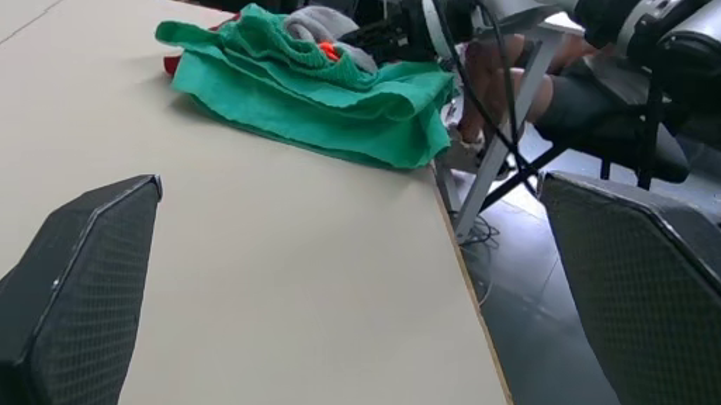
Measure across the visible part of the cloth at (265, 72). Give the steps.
True span: about 25.7 cm
Edges: (157, 38), (444, 130)
Apparent span = sqrt((444 - 157)^2 + (130 - 38)^2) = 301 px
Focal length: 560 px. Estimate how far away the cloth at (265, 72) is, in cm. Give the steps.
Depth = focal length * true span / apparent span = 560 * 25.7 / 301 = 47.8 cm
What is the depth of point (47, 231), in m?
0.072
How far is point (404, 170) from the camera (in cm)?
42.8
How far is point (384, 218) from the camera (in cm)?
36.6
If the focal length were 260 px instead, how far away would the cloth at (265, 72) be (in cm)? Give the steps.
Depth = focal length * true span / apparent span = 260 * 25.7 / 301 = 22.2 cm
